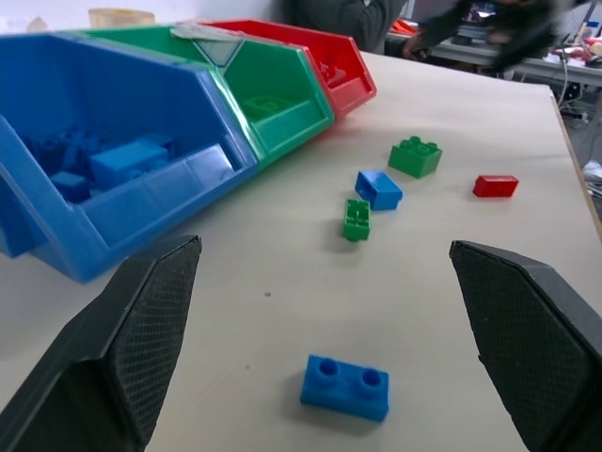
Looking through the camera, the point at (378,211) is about 262 millimeters away.
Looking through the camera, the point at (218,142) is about 220 millimeters away.
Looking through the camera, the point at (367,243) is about 229 millimeters away.
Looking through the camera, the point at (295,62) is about 317 millimeters away.
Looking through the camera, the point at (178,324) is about 83 millimeters away.
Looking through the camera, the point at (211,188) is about 203 millimeters away.
